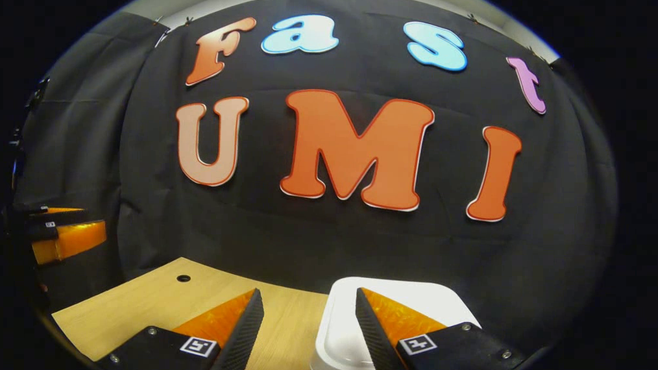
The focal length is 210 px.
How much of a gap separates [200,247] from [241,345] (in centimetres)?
73.2

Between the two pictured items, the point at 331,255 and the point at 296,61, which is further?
the point at 331,255

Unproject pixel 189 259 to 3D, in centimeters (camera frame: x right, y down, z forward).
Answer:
(-58.0, 34.3, 67.0)

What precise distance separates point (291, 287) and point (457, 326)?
658 mm

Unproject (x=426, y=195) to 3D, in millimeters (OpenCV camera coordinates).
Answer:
(241, 23, 475)

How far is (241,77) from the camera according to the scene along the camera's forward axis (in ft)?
1.555

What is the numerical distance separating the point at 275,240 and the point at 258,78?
1.725 ft

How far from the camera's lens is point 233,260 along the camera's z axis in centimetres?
62.2

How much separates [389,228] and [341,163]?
223 mm

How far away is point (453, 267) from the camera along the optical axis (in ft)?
1.656

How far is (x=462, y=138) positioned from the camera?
430 mm

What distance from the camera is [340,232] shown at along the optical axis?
530 mm

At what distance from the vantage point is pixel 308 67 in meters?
0.449

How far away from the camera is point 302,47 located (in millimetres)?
442

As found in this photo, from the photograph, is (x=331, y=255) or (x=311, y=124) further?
(x=331, y=255)

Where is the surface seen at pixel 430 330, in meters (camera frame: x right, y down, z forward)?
(0.059, 0.085, 0.075)

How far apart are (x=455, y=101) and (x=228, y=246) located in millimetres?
841

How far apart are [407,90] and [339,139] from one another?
22.3cm

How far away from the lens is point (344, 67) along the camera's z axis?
43.9 cm

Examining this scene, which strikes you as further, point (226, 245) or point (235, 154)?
point (226, 245)

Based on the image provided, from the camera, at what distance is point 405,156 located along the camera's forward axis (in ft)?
1.498
